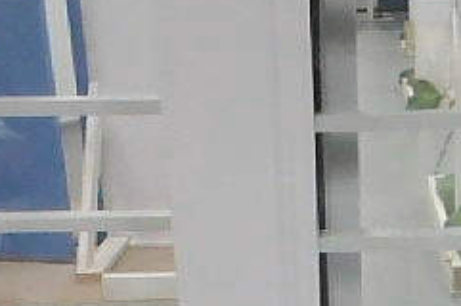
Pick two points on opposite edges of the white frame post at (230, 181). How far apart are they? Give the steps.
Real size ≈ 7.5 cm
Opposite edges: (171, 187), (312, 175)
Size in pixels = √((312 - 171)² + (187 - 175)²) = 142 px
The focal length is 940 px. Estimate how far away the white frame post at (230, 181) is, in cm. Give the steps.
Distance from the camera = focal length × real size / size in pixels = 940 × 7.5 / 142 = 49.6 cm
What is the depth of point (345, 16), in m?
0.484
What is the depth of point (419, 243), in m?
0.524
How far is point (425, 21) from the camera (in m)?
0.488
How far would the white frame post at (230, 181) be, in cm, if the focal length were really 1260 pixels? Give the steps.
Distance from the camera = focal length × real size / size in pixels = 1260 × 7.5 / 142 = 66.5 cm
